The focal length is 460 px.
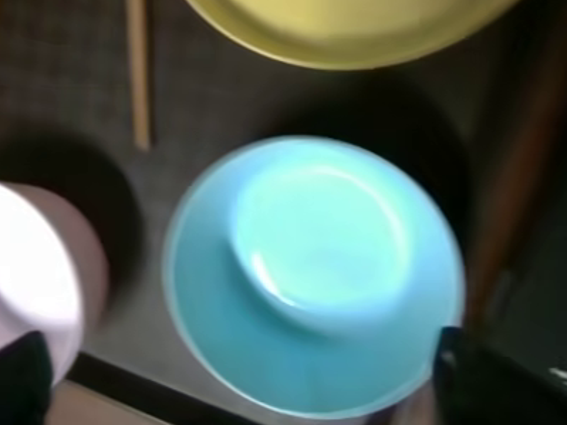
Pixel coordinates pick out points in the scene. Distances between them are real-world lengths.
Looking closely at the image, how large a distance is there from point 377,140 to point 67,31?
174 mm

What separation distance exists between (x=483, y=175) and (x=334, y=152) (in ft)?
0.24

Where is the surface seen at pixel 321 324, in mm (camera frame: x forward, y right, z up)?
(238, 19, -57)

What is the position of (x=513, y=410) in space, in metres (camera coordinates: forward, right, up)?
(0.071, 0.033, -0.029)

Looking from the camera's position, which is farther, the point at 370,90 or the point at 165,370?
the point at 165,370

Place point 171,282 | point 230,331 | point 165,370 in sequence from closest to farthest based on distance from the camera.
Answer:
point 171,282, point 230,331, point 165,370

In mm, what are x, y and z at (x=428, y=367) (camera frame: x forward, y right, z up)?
(189, 56, -61)

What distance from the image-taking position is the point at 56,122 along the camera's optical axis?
24.8cm

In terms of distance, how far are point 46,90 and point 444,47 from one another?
0.679ft

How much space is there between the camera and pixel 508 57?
0.21 meters

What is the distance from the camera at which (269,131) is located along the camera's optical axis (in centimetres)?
22.9

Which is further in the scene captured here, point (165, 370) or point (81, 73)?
point (165, 370)

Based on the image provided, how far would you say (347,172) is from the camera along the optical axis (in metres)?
0.22

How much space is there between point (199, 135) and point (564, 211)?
0.17 metres

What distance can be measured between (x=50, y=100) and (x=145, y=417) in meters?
0.19

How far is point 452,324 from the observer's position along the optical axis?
0.18 meters

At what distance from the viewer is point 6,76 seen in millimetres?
248

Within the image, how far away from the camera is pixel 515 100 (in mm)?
210

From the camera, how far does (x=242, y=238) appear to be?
23.8cm

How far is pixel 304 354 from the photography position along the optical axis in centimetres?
23.0

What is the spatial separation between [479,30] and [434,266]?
0.10 m

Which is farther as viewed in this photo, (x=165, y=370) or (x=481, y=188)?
(x=165, y=370)

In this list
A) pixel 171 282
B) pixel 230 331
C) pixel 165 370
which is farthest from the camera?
pixel 165 370
